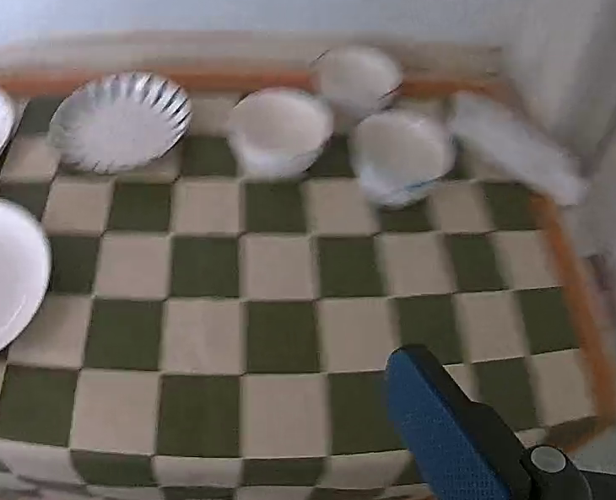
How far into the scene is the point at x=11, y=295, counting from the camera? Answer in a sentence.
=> From the lens, the point at x=11, y=295 is about 47.4 centimeters away.
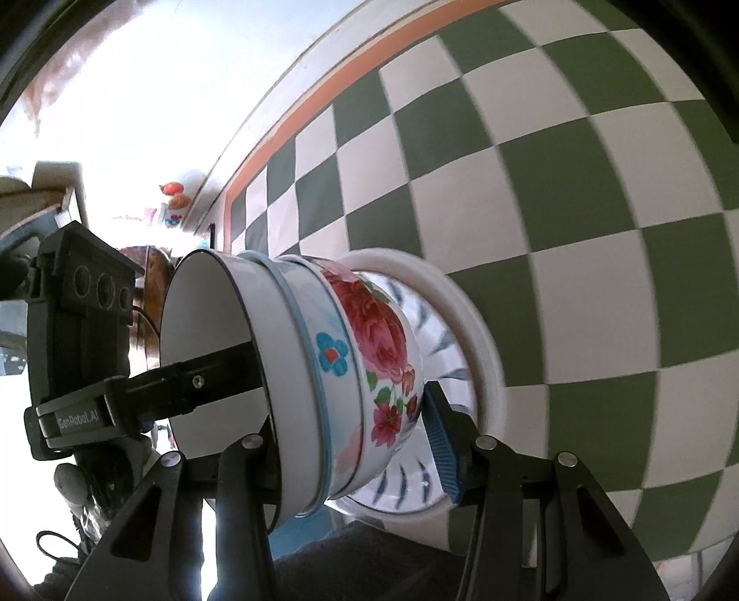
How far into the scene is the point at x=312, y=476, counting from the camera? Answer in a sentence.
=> From the lens, the point at x=312, y=476 is about 7.3 centimeters away.
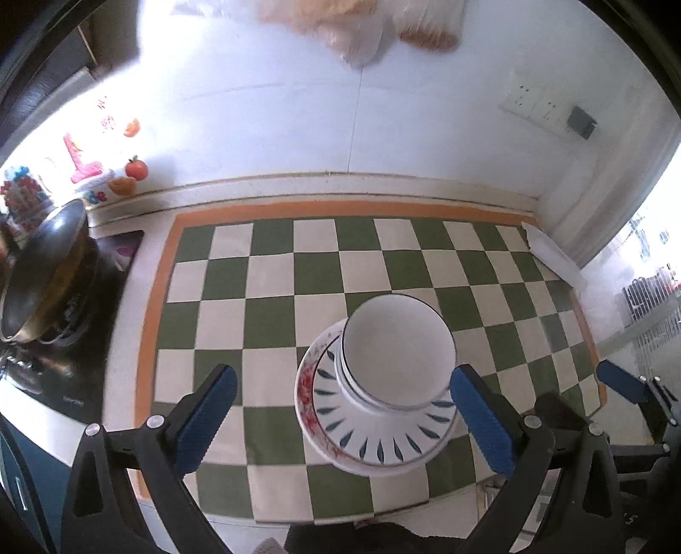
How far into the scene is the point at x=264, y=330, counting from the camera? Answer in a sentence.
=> From the lens, the point at x=264, y=330 is about 37.0 centimeters away.
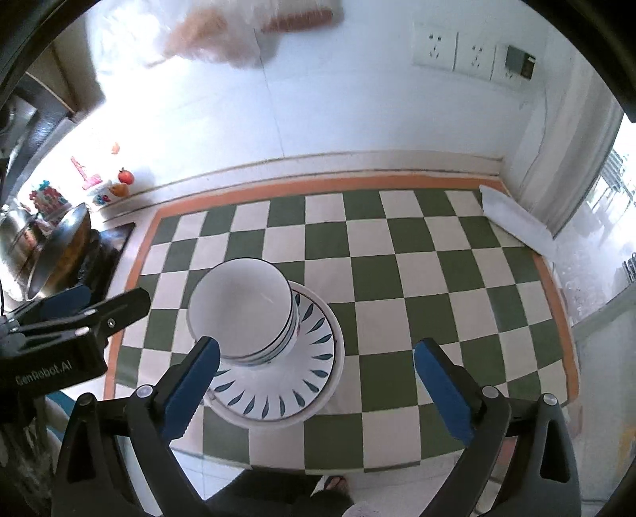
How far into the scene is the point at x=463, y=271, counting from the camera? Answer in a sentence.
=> From the lens, the point at x=463, y=271 is about 37.1 centimeters away.
